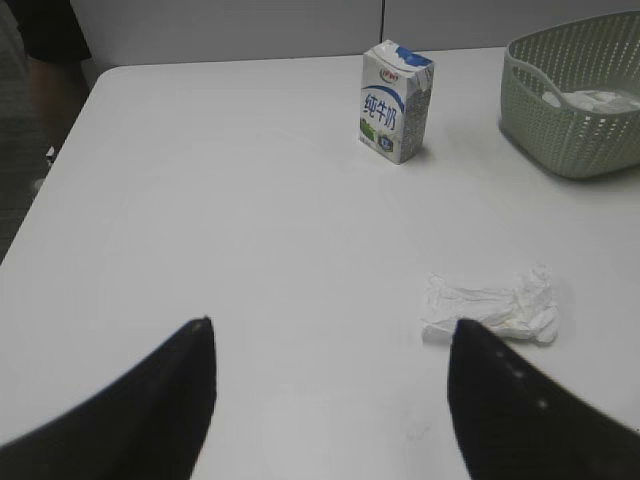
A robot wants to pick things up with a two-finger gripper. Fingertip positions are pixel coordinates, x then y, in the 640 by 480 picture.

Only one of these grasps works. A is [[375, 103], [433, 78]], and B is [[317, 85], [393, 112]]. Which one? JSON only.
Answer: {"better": "A", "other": "misses"}

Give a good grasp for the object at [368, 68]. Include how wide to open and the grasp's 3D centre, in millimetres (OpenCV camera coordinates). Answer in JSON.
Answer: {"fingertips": [[354, 75], [437, 96]], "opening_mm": 89, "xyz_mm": [72, -140, 492]}

